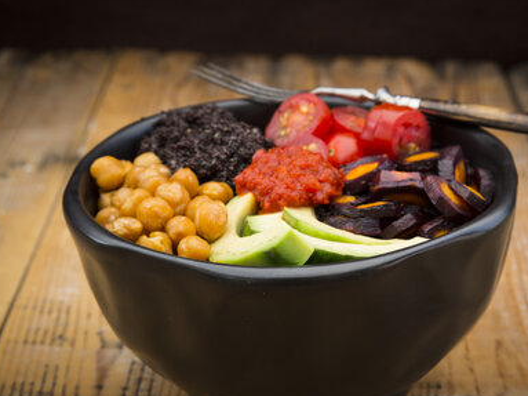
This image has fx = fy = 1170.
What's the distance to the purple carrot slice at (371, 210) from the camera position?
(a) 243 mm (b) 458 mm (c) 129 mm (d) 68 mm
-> (b)
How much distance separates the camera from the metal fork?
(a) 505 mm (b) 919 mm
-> (a)
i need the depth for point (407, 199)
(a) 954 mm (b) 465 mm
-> (b)
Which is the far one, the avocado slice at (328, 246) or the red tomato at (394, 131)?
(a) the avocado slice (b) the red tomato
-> (b)
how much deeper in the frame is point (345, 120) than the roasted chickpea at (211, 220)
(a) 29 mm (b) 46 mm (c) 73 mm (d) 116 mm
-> (c)
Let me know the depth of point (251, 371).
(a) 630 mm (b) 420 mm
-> (b)
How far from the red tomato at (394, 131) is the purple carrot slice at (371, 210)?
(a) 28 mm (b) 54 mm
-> (b)
